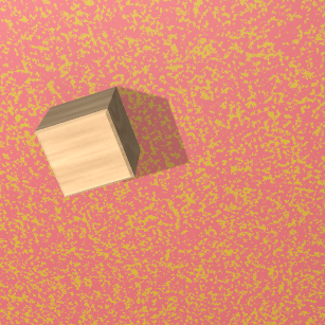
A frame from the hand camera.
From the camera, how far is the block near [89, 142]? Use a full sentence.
Relative to the camera, the block near [89, 142] sits at a depth of 195mm.
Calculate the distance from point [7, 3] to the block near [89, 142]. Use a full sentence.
The vector from point [7, 3] to the block near [89, 142] has a length of 56mm.
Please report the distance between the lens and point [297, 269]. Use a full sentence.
Looking through the camera, point [297, 269] is about 242mm away.
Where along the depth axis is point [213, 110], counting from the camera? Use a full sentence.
Point [213, 110] lies at roughly 215mm from the camera.
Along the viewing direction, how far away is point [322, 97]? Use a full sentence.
Relative to the camera, point [322, 97] sits at a depth of 212mm.
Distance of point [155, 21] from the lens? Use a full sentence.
The z-distance from the camera to point [155, 21] is 203mm.
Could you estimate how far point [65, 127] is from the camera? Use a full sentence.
The camera is separated from point [65, 127] by 193mm.
